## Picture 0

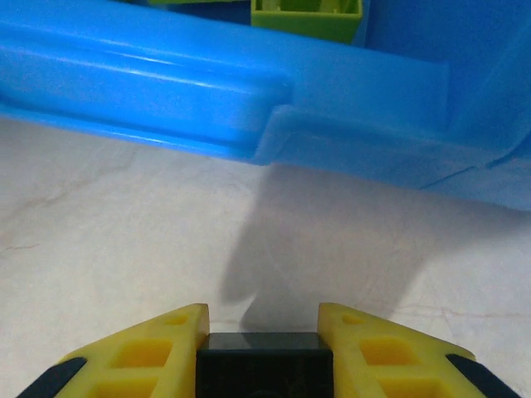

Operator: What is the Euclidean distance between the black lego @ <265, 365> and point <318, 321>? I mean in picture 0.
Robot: 2.6 cm
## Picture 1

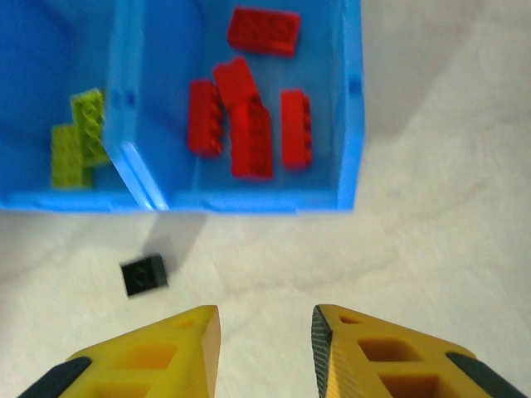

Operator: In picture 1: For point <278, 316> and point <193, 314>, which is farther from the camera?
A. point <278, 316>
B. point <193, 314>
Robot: A.
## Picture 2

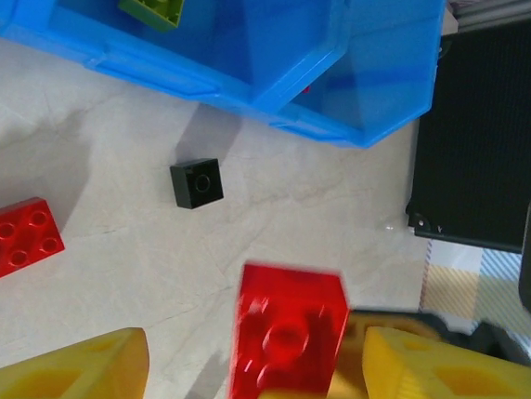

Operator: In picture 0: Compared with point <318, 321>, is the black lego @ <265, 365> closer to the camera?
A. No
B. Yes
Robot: B.
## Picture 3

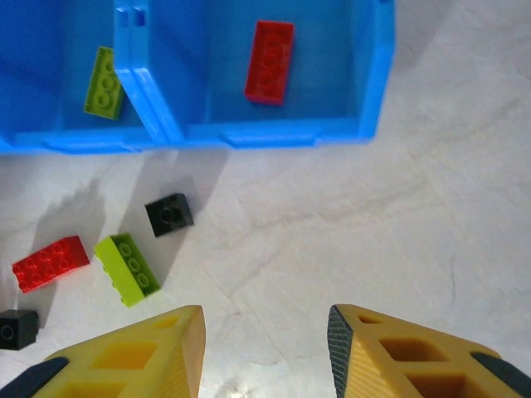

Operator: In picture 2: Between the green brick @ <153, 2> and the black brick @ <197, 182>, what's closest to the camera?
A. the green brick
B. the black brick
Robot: A.
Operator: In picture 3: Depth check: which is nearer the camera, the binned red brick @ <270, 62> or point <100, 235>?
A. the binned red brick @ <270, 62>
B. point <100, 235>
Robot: A.
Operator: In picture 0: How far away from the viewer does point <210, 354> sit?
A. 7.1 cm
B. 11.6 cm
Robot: A.
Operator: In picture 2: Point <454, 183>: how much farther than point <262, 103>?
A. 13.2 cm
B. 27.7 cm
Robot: B.
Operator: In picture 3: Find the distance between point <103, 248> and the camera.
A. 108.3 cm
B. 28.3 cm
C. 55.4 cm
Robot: B.
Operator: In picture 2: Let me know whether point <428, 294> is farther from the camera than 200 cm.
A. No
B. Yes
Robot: A.
